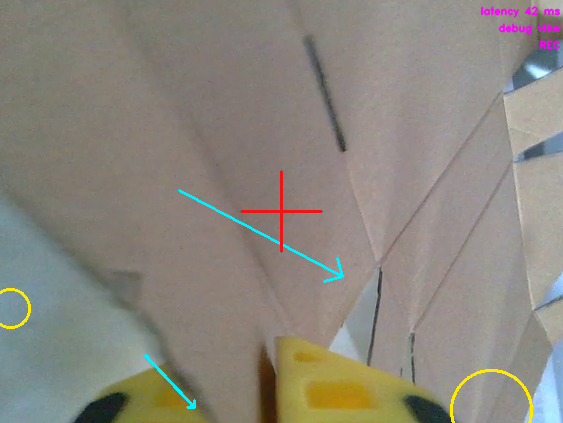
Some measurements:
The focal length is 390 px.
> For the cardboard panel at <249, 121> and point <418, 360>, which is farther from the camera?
point <418, 360>
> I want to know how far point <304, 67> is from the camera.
approximately 4.8 in
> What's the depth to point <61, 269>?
approximately 3.3 in
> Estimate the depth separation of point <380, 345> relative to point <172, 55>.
approximately 3.3 in
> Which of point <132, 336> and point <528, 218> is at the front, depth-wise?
point <132, 336>
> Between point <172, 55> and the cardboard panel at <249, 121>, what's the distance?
approximately 1.1 in
